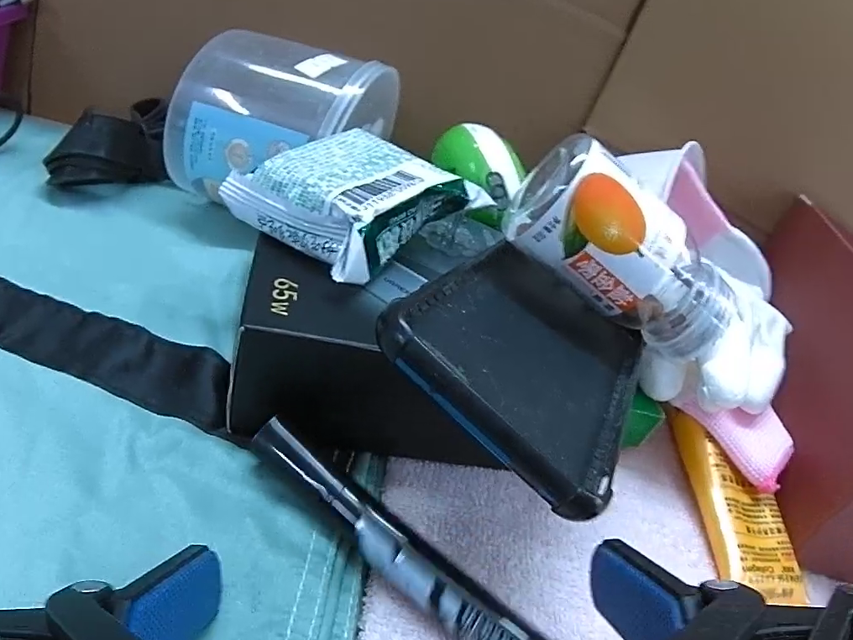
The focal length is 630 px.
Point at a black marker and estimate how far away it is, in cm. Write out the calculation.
Location: (391, 548)
Edges: (402, 594), (437, 551)
Size in pixels = sqrt((437 - 402)^2 + (594 - 551)^2) = 55 px
Physical size: about 1.5 cm
Depth = focal length * physical size / size in pixels = 630 * 1.5 / 55 = 17.2 cm
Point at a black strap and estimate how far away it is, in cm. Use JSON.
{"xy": [102, 146], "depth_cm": 25.2}
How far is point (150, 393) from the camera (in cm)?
19.3
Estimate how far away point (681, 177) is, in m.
0.273
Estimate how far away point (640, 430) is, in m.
0.242
